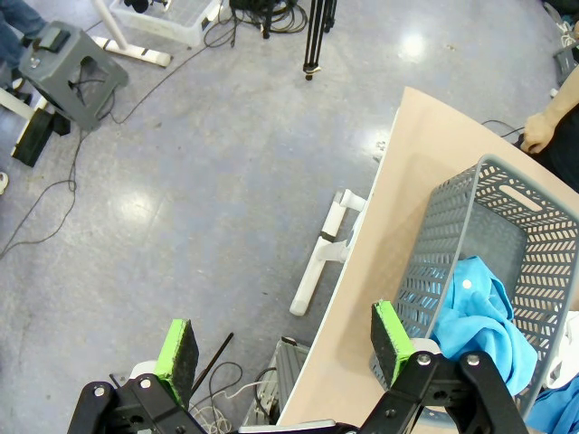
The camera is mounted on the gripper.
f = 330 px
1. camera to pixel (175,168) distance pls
The camera is 50.8 inches from pixel (175,168).
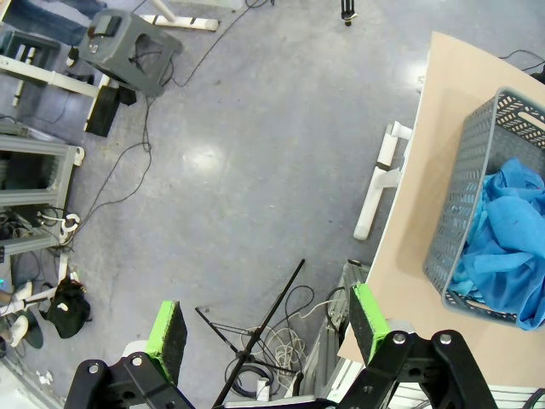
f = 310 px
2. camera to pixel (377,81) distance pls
The camera is 49.5 inches from pixel (377,81).
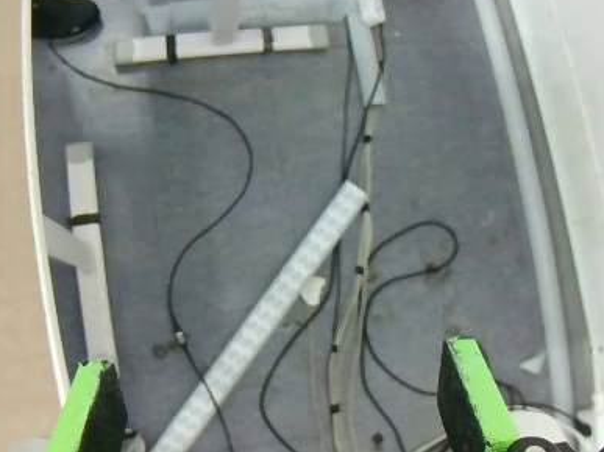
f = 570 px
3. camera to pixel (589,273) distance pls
The camera is 48.5 inches from pixel (589,273).
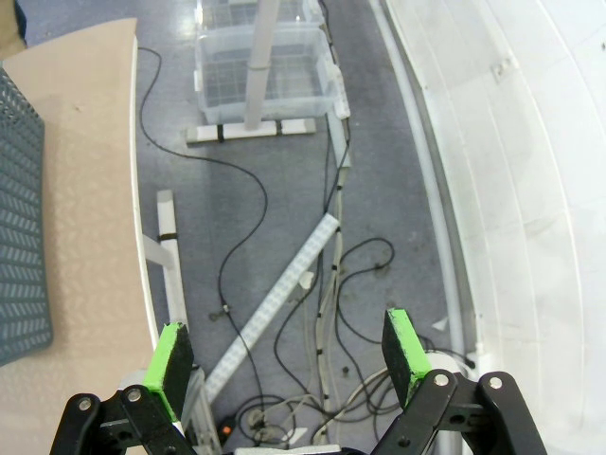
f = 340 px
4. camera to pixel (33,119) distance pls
The camera is 11.3 inches from pixel (33,119).
